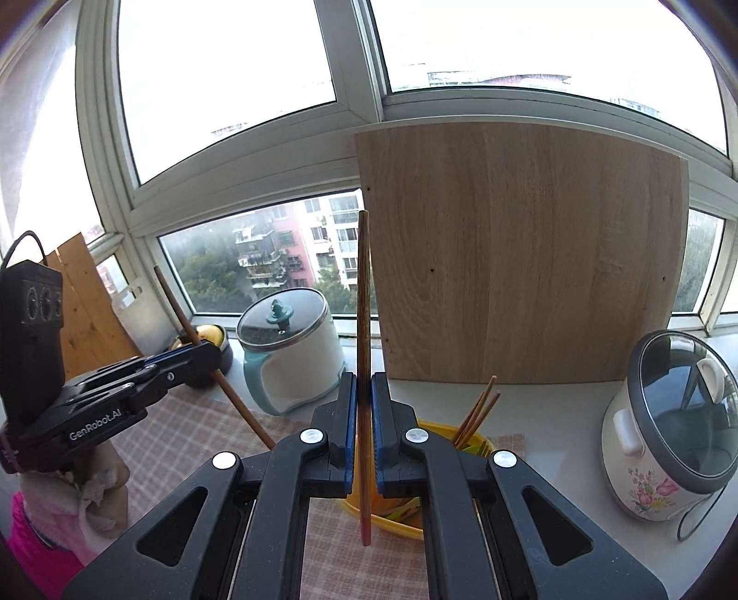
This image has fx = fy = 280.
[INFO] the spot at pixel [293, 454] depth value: 6.9 cm.
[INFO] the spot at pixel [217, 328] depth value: 59.5 cm.
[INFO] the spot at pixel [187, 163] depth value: 44.1 cm.
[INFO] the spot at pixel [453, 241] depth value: 36.3 cm.
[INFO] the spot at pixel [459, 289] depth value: 39.1 cm.
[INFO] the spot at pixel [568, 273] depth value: 32.5 cm.
